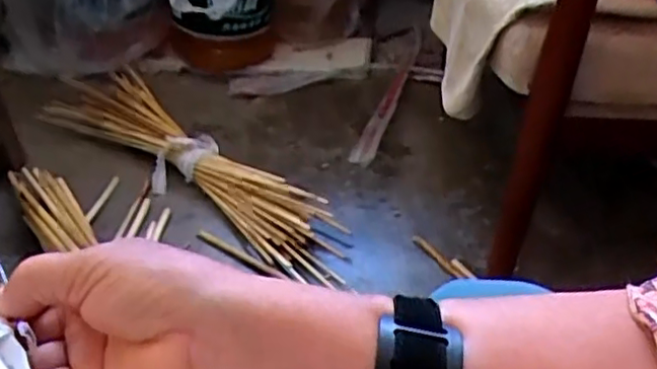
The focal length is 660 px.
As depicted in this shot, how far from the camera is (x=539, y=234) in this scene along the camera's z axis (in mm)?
1018

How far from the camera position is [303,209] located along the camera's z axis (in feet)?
3.376

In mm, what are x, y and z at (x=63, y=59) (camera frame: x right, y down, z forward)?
(-532, -251, 1332)

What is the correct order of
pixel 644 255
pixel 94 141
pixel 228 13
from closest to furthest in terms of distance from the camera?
pixel 644 255
pixel 94 141
pixel 228 13

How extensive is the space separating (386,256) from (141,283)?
0.788 m

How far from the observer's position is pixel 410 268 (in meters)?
1.037

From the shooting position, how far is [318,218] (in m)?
1.035

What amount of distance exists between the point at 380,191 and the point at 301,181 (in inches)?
6.70

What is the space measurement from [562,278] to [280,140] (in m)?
0.562

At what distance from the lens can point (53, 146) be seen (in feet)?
3.901

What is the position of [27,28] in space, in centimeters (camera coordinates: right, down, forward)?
(-58.4, -30.2, 128.9)

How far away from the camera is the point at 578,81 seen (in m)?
0.748

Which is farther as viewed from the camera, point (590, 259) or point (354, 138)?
point (354, 138)

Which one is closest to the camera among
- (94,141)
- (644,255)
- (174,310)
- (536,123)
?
(174,310)

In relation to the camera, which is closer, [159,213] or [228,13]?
[159,213]

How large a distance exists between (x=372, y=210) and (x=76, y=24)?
0.681 meters

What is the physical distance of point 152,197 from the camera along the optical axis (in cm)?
110.6

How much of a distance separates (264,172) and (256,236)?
0.352ft

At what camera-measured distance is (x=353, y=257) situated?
1.031 m

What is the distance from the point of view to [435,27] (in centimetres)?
101.6

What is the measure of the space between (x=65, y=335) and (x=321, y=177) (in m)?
0.919

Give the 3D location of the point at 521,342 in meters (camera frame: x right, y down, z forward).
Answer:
(0.082, 0.067, 0.281)
